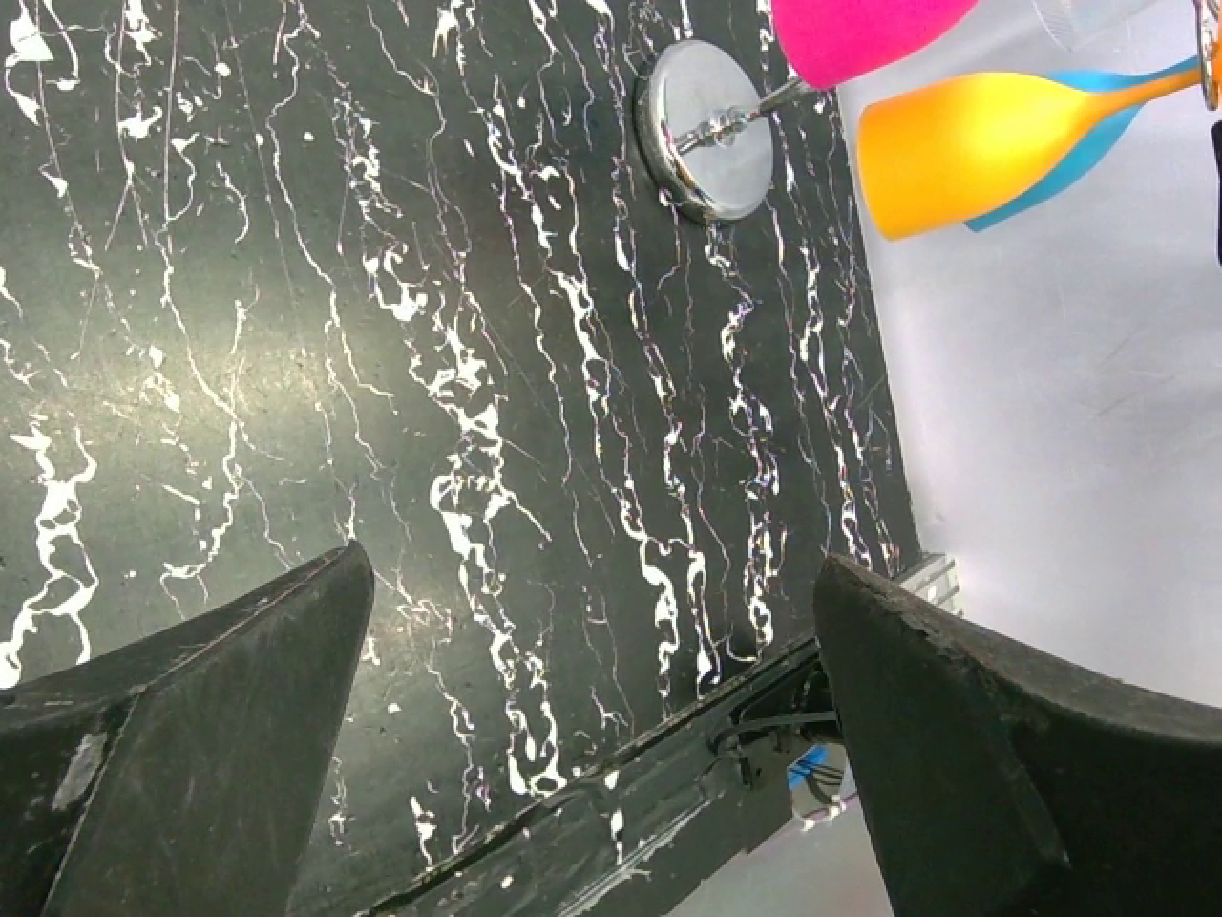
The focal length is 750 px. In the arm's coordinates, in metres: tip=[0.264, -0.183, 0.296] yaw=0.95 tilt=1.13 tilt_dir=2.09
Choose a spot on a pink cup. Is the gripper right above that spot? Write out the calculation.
Pink cup: pixel (833, 39)
Spot straight below the gripper: (210, 544)
Error right in the image ≈ 0.231 m
Error up in the image ≈ 0.261 m
Image right, in the arm's axes = (cos(yaw), sin(yaw)) = (cos(0.95), sin(0.95)) = (0.582, 0.813)
Image up, in the arm's axes = (-sin(yaw), cos(yaw)) = (-0.813, 0.582)
Move = error right · image right + error up · image up = 0.231 · (0.582, 0.813) + 0.261 · (-0.813, 0.582) = (-0.078, 0.340) m
Target = tip + move = (0.264, -0.183) + (-0.078, 0.340) = (0.186, 0.157) m
Length of the move = √((-0.078)² + 0.340²) = 0.349 m
Lined up (within 0.02 m)? 0.349 ≥ 0.02, so no
